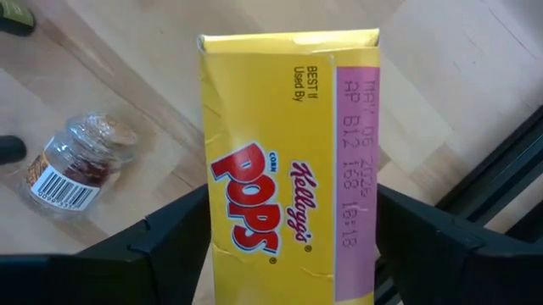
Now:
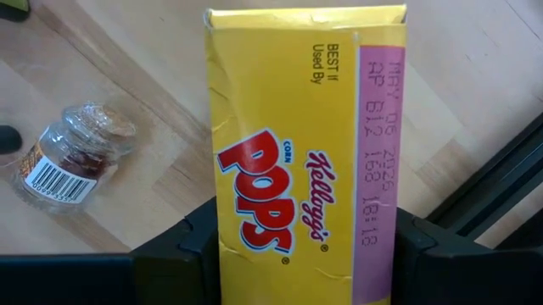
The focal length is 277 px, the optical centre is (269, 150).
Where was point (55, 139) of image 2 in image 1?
[60, 148]
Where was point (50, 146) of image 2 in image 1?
[55, 155]
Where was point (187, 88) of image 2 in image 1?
[186, 98]
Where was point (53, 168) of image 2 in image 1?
[58, 176]
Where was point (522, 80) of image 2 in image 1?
[508, 87]
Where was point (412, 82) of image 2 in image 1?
[403, 89]
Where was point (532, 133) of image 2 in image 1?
[519, 137]
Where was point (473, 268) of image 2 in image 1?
on the gripper
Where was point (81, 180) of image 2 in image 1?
[84, 188]
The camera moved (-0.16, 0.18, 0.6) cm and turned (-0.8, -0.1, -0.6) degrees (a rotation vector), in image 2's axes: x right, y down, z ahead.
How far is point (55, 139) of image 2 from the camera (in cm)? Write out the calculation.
Same point in image 1: (60, 148)
Lens distortion: small
Without the rotation = (60, 148) rotated by (0.8, 0.1, 0.6) degrees = (61, 142)
Shift in x = 61 − 55 = 6 px, too small to triangulate
Depth ≈ 14.3 cm
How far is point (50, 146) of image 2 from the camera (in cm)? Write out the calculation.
Same point in image 1: (55, 155)
Lens distortion: small
Without the rotation = (55, 155) rotated by (0.8, 0.1, 0.6) degrees = (56, 149)
Shift in x = 56 − 50 = 6 px, too small to triangulate
Depth ≈ 14.1 cm
